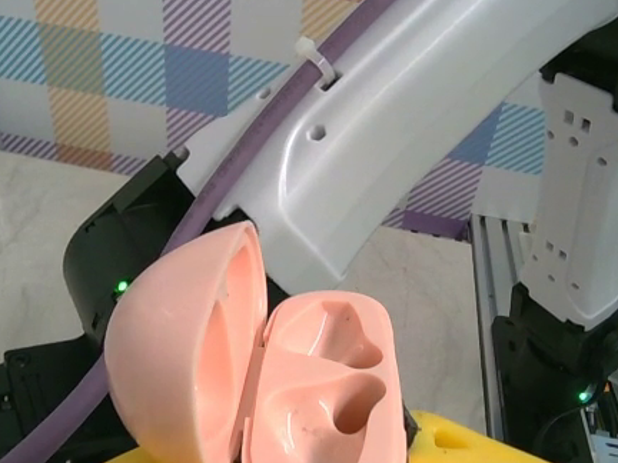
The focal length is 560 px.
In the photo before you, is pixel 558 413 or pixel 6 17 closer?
pixel 558 413

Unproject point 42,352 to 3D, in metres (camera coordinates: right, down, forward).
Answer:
(-0.099, 0.045, 0.209)

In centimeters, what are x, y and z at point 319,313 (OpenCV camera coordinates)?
(0.2, 1.4, 9.4)

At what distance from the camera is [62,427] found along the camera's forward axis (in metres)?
0.168

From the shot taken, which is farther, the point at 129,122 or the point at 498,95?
the point at 129,122

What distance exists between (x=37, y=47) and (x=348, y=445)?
0.839m

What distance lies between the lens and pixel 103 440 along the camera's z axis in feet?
0.609

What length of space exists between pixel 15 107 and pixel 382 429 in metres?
0.899

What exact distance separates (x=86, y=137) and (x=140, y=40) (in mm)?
181

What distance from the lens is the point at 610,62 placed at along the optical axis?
0.872 feet

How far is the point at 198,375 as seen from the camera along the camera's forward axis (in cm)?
6.2

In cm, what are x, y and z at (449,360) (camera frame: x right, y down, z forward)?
(13.7, 12.6, 54.2)

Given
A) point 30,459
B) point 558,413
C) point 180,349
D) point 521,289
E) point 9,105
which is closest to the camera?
point 180,349

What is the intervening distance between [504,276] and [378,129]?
53.7 cm

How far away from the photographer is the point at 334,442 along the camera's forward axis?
0.071m

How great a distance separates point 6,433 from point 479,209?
27.05 inches

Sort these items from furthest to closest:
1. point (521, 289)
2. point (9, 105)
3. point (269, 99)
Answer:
1. point (9, 105)
2. point (521, 289)
3. point (269, 99)

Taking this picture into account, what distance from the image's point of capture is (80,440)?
0.182m

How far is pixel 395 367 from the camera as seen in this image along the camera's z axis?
7.9cm

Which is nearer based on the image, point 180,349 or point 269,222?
point 180,349

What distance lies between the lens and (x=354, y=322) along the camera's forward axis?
0.299 ft

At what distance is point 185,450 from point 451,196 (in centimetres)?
74.4

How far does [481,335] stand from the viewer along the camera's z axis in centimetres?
58.0
